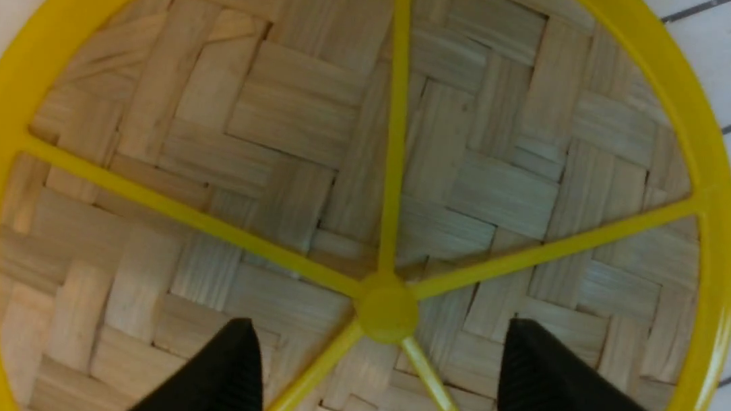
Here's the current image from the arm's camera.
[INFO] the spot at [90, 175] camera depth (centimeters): 15
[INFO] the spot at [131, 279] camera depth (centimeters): 15
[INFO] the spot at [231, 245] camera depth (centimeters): 15
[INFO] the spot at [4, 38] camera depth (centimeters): 15
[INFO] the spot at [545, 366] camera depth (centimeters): 9
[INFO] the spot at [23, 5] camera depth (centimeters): 15
